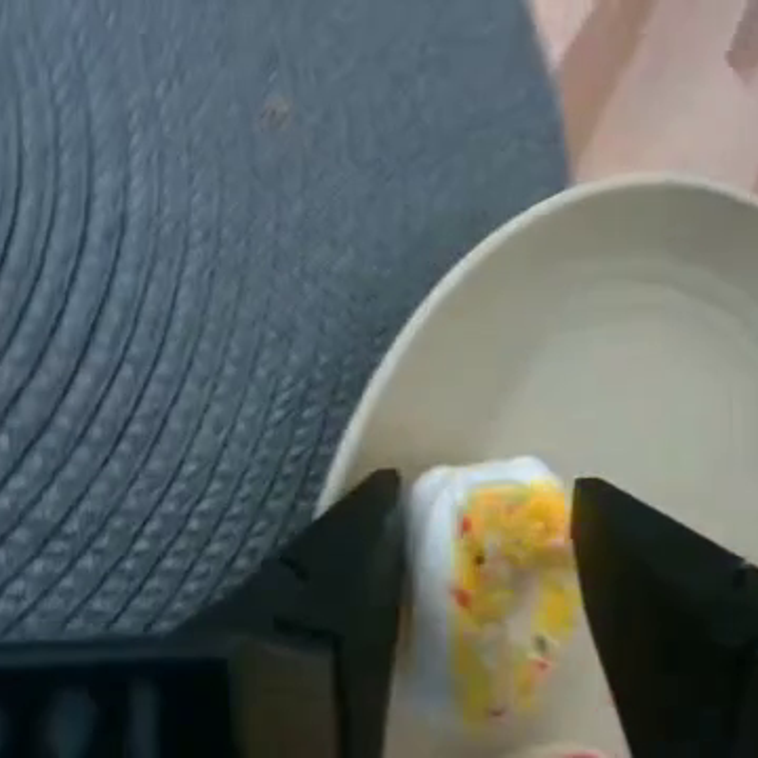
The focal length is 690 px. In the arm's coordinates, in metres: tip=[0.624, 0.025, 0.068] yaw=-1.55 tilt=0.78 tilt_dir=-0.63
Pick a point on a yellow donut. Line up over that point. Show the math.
Yellow donut: pixel (493, 573)
Where the gripper would land: (498, 505)
Gap right in the image ≈ -0.007 m
Gap up in the image ≈ -0.010 m
Image right, in the arm's axes = (cos(yaw), sin(yaw)) = (cos(-1.55), sin(-1.55)) = (0.021, -1.000)
Image up, in the arm's axes = (-sin(yaw), cos(yaw)) = (1.000, 0.021)
Move = gap right * image right + gap up * image up = -0.007 * (0.021, -1.000) + (-0.010) * (1.000, 0.021) = (-0.010, 0.007) m
Target = tip + move = (0.624, 0.025) + (-0.010, 0.007) = (0.614, 0.032) m
Length of the move = sqrt((-0.010)^2 + 0.007^2) = 0.012 m
Lined up before the move (within 0.02 m)? 0.012 < 0.02, so yes
